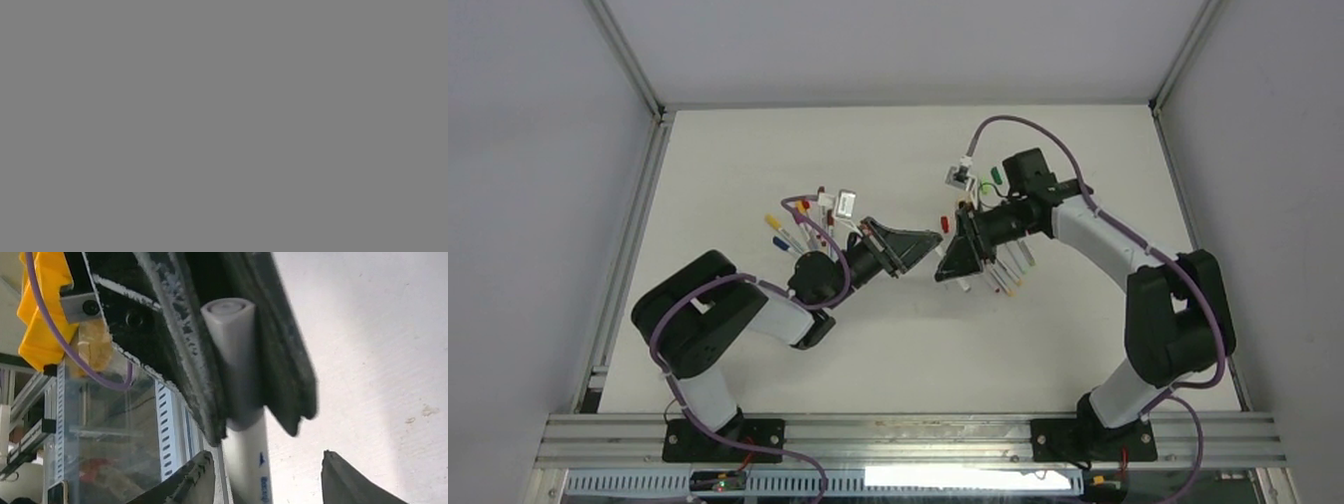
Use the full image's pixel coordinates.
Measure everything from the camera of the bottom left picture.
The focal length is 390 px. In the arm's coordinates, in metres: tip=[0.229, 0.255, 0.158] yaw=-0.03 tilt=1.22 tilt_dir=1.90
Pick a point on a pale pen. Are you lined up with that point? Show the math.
Pale pen: at (249, 461)
Going straight down, the gripper lands at: (421, 471)
Gap right in the picture: about 0.028 m, ignoring height (the point only appears left of the landing spot because of the viewpoint)
Gap up in the picture: about -0.003 m
Picture right, in the arm's axes = (cos(yaw), sin(yaw)) = (cos(-0.03), sin(-0.03)) = (1.000, -0.030)
Picture up, in the arm's axes = (-sin(yaw), cos(yaw)) = (0.030, 1.000)
Move = gap right * picture right + gap up * picture up = 0.028 * (1.000, -0.030) + (-0.003) * (0.030, 1.000) = (0.028, -0.004) m
New position = tip + move = (0.229, 0.255) + (0.028, -0.004) = (0.257, 0.251) m
Length of the move = sqrt(0.028^2 + (-0.004)^2) = 0.028 m
Lined up (within 0.02 m)? 0.028 >= 0.02, so no
